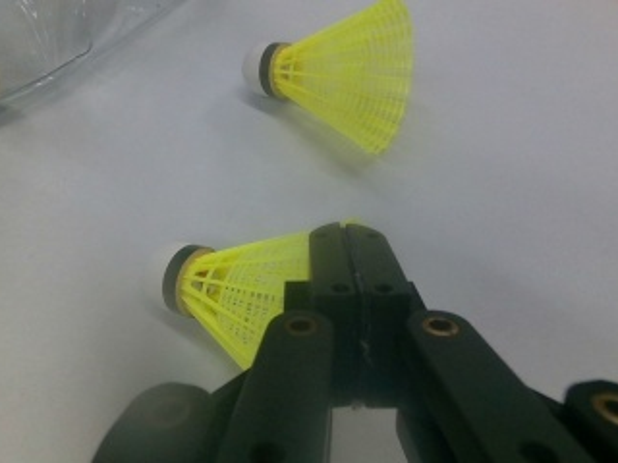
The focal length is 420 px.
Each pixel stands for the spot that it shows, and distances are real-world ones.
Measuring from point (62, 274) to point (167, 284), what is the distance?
2.03 inches

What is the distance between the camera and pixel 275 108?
217 millimetres

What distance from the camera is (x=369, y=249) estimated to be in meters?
0.101

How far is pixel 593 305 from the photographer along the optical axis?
166mm

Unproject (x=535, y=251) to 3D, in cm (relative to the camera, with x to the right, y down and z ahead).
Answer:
(9.6, 0.9, 17.8)

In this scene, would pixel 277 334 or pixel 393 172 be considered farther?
pixel 393 172

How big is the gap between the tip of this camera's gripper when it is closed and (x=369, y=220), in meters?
0.076

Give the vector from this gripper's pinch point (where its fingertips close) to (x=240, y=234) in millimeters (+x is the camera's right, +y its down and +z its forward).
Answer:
(-38, -7, 69)

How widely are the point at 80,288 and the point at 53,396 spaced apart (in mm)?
42

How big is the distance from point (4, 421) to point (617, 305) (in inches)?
9.20

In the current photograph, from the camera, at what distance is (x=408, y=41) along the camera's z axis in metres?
0.179

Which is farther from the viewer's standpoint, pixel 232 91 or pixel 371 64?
pixel 232 91

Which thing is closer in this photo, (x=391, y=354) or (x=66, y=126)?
(x=391, y=354)

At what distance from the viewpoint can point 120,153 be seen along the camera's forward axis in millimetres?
203

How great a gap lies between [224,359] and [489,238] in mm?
121

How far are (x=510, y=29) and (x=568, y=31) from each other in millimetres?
34

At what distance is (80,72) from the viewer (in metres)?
0.231

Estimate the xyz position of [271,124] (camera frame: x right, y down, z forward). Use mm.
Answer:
(-19, -54, 212)

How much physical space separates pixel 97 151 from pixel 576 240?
0.225 m

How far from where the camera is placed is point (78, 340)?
159 millimetres

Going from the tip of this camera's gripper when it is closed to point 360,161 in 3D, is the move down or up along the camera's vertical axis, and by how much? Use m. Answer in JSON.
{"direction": "up", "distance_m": 0.042}

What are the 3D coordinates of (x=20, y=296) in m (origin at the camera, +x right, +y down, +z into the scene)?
(-0.117, 0.026, 0.168)

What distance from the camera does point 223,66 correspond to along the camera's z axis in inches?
9.17

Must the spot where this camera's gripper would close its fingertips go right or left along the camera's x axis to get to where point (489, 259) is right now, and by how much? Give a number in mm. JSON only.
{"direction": "right", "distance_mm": 68}

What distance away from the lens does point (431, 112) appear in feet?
0.709

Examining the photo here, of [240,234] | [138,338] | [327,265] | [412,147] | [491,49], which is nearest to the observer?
[327,265]

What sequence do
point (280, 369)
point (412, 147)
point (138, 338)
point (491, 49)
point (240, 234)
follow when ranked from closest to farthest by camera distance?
1. point (280, 369)
2. point (138, 338)
3. point (240, 234)
4. point (412, 147)
5. point (491, 49)
